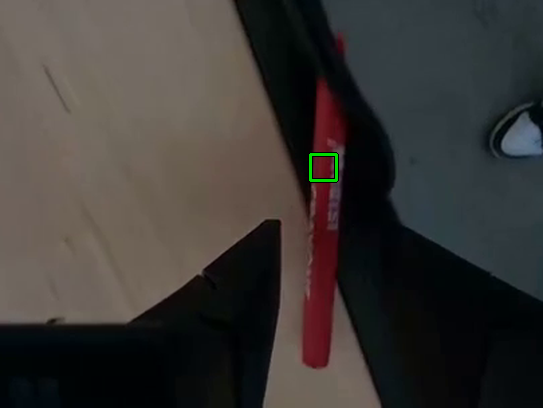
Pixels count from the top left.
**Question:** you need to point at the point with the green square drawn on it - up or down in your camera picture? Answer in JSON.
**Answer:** {"answer": "up"}

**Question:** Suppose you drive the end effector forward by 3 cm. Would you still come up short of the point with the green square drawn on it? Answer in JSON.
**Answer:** {"answer": false}

